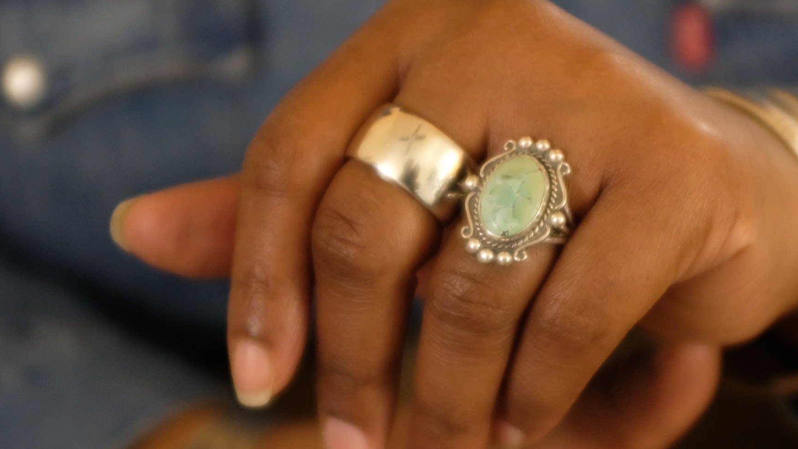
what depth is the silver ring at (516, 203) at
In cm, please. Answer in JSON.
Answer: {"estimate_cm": 20.9}
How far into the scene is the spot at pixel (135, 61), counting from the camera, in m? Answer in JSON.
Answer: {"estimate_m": 0.348}
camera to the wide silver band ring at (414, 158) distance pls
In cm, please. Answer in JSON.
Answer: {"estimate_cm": 21.4}
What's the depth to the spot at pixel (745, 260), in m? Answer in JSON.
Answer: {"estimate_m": 0.228}
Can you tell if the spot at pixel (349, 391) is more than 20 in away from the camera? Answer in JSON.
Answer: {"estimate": false}
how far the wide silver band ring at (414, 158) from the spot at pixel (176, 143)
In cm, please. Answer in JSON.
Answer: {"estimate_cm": 15.8}
